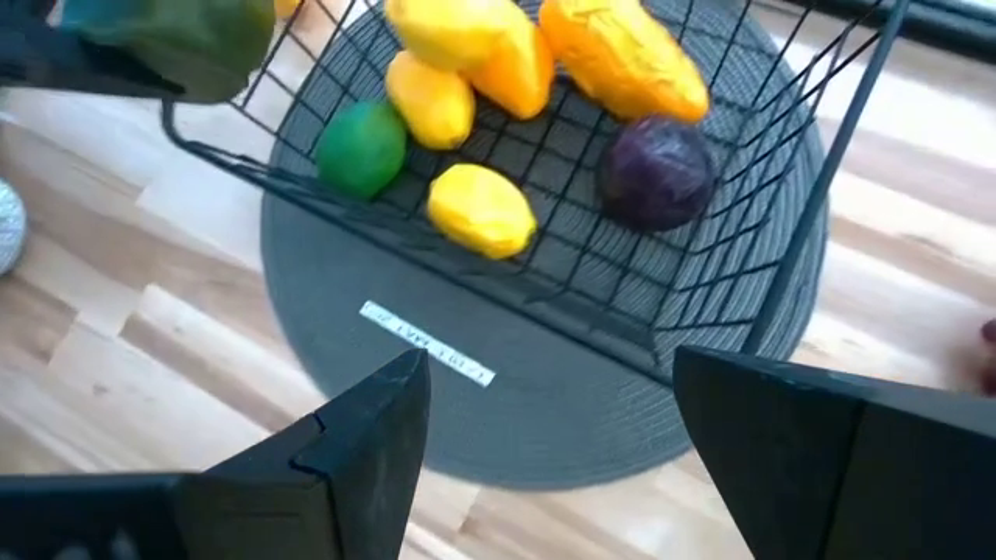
Prompt: Which direction and how far sideways to align the fingertips with the dark purple fruit at (655, 168)? Use cm. Leave out the unit. Use signs: + is right.
Response: 6.7

Prompt: Please report the left/right offset of the round grey disc at (514, 388) from the gripper. Use cm. Leave out the unit. Positive means right.
Response: -0.7

Prompt: How far ahead along the tool axis is the dark purple fruit at (655, 168) from the TCP? Use cm. Leave out the unit.
Response: 17.5

Prompt: Ignoring left-right and up-down, how far ahead of the fingers along the gripper's axis is the round grey disc at (514, 388)? Use cm. Leave out the unit.
Response: 17.4

